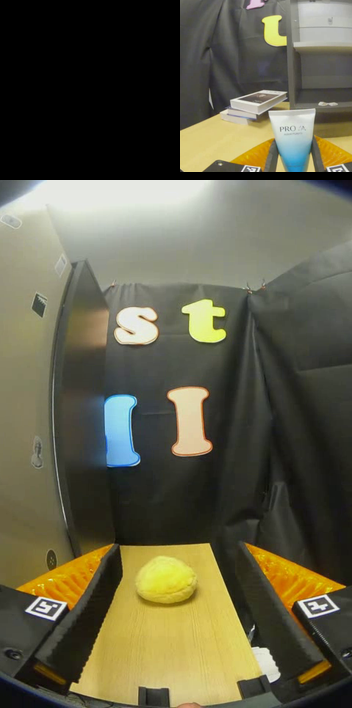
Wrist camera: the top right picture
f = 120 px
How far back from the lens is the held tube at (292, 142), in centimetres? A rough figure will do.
9 cm.
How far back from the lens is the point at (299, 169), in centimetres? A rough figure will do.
8 cm.
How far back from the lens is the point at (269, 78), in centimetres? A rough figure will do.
33 cm.
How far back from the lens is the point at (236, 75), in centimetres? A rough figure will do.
36 cm.
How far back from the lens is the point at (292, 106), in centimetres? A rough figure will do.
14 cm.
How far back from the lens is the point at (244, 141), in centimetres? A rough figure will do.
15 cm.
